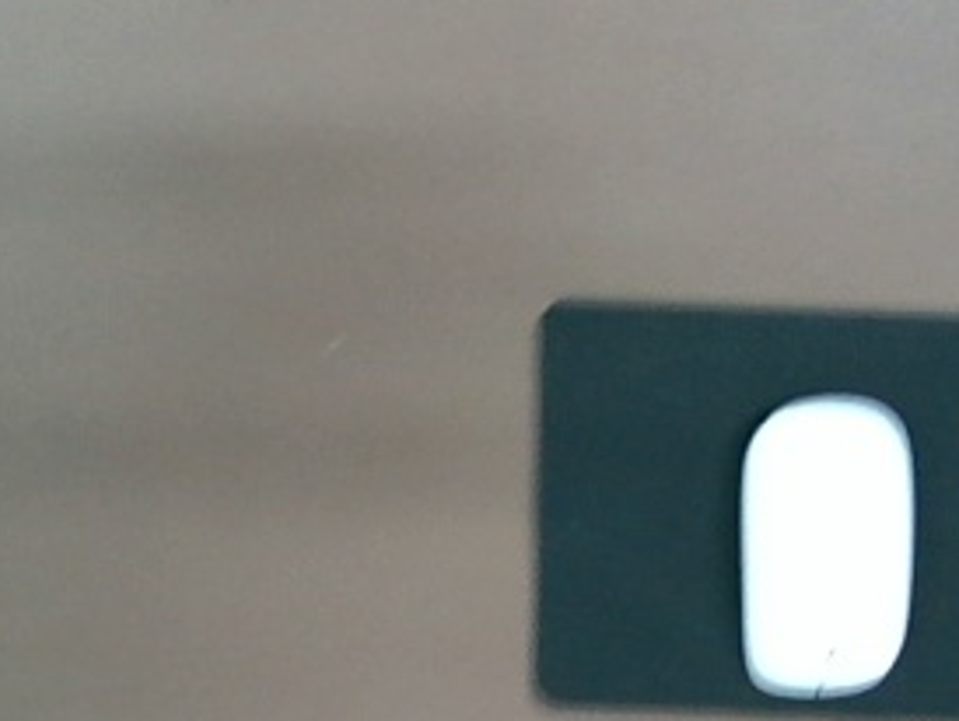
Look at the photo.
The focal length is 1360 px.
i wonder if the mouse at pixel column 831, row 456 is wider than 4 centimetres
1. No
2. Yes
2. Yes
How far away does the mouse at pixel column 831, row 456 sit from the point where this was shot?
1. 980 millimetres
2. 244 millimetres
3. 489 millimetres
3. 489 millimetres
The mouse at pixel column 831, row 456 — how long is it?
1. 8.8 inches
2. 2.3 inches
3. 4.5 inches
3. 4.5 inches
